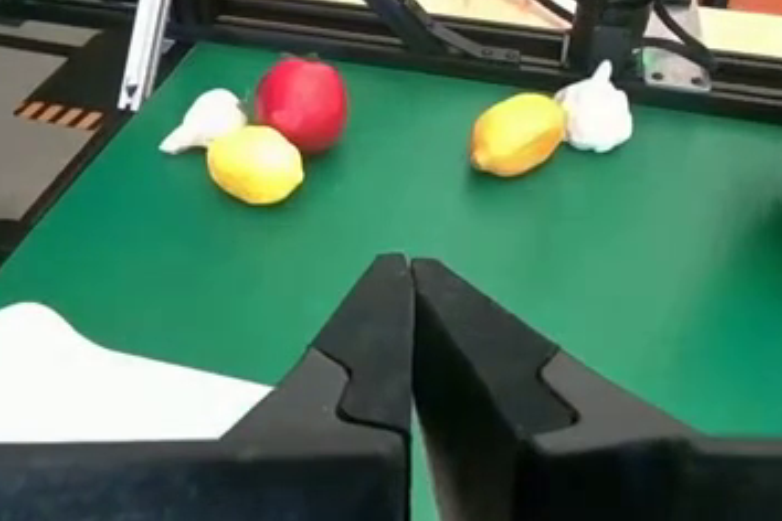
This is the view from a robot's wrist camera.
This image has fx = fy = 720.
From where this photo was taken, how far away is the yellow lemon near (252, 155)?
47.4 centimeters.

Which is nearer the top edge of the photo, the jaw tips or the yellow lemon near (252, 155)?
The yellow lemon near (252, 155).

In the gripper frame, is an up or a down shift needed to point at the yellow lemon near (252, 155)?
Down.

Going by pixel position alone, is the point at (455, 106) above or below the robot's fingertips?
Above.

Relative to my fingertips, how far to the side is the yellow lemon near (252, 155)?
7.0 centimeters to the left.

